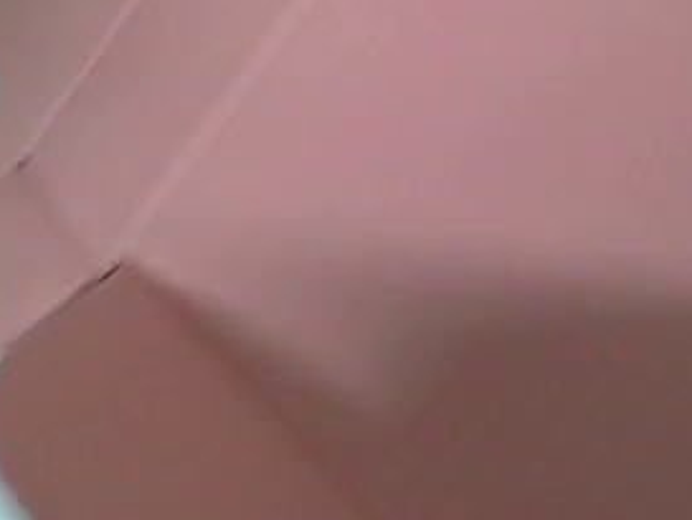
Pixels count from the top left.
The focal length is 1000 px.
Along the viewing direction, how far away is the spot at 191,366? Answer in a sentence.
Its depth is about 5.8 in.
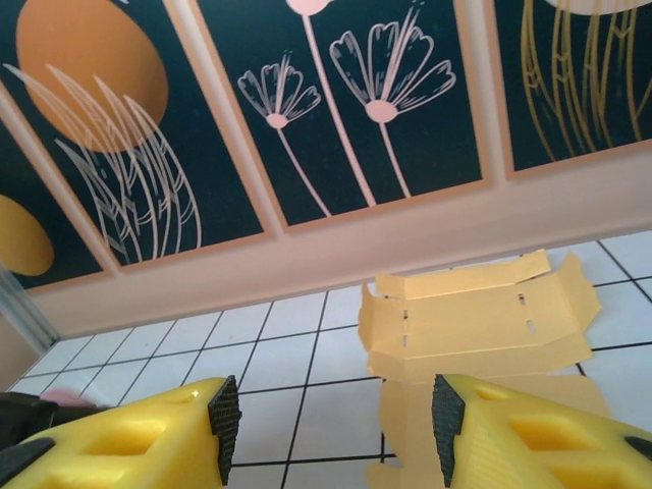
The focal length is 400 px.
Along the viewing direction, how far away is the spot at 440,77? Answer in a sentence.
Its depth is about 20.5 in.
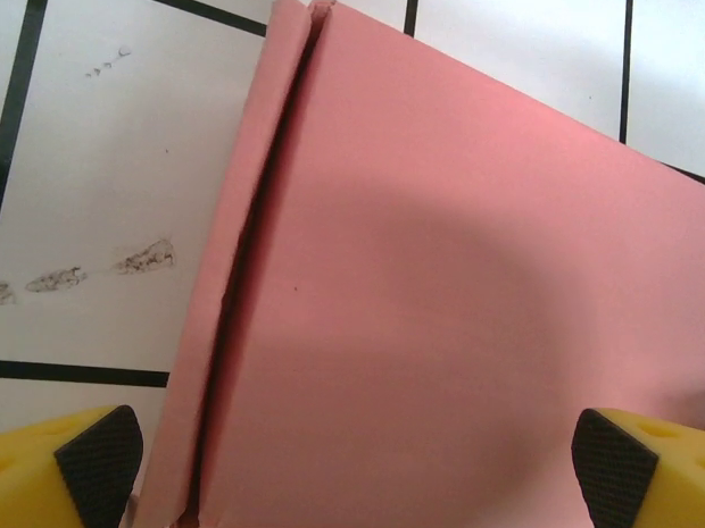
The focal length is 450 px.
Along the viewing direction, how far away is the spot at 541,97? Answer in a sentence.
Its depth is about 6.6 in.
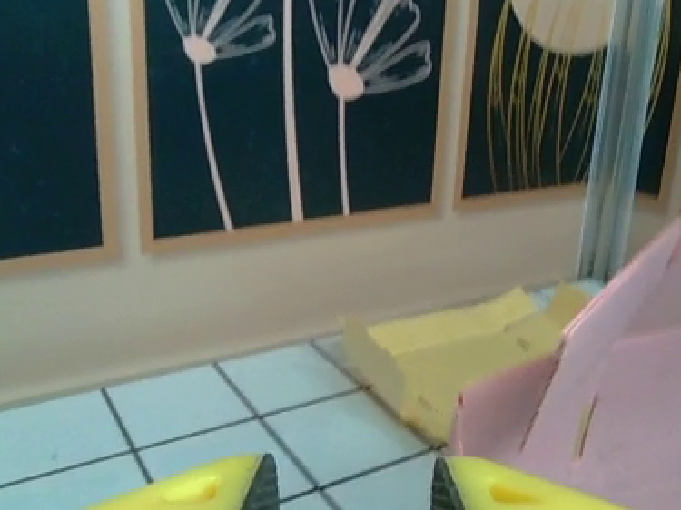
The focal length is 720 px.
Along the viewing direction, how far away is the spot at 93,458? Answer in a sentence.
Its depth is about 20.5 in.
